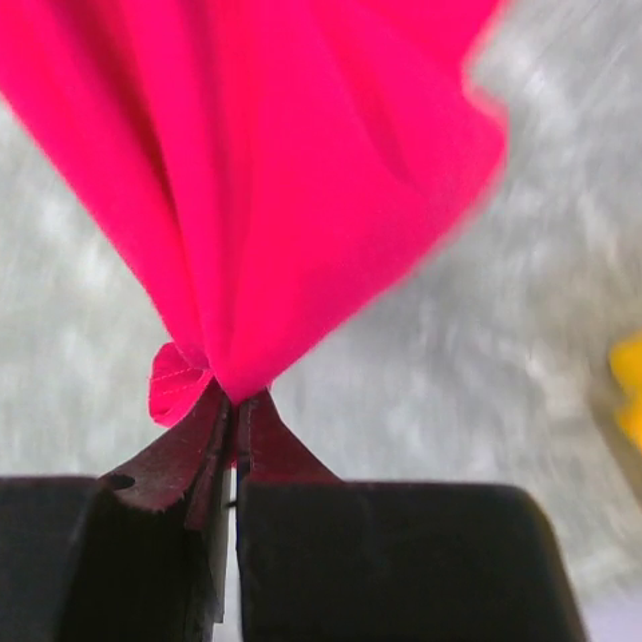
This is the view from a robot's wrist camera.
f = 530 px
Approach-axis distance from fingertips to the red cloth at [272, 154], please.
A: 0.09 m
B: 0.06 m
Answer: A
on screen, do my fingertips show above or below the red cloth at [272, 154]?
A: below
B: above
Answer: A
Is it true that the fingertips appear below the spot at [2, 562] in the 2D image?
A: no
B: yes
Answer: A
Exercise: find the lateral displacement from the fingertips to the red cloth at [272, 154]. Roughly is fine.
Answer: Right by 0.01 m.
